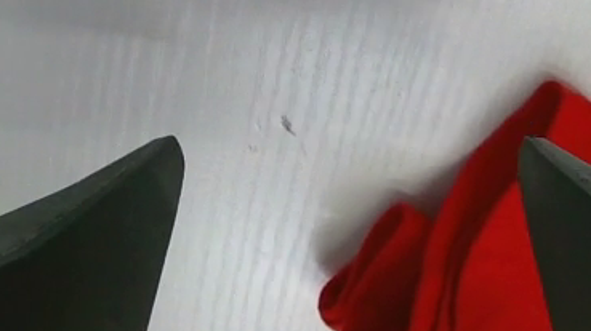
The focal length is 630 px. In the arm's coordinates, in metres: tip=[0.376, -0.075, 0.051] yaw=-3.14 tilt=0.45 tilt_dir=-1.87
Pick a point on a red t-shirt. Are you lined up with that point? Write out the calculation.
Red t-shirt: pixel (479, 311)
Where the gripper would land: (328, 76)
Offset right in the picture ≈ 0.044 m
Offset up in the picture ≈ -0.073 m
Picture right, in the arm's axes = (cos(yaw), sin(yaw)) = (cos(-3.14), sin(-3.14)) = (-1.000, -0.002)
Picture up, in the arm's axes = (-sin(yaw), cos(yaw)) = (0.002, -1.000)
Move = offset right × picture right + offset up × picture up = 0.044 × (-1.000, -0.002) + (-0.073) × (0.002, -1.000) = (-0.044, 0.073) m
Goal = tip + move = (0.376, -0.075) + (-0.044, 0.073) = (0.332, -0.002) m
Length of the move = √((-0.044)² + 0.073²) = 0.085 m
Lined up (within 0.02 m)? 0.085 ≥ 0.02, so no
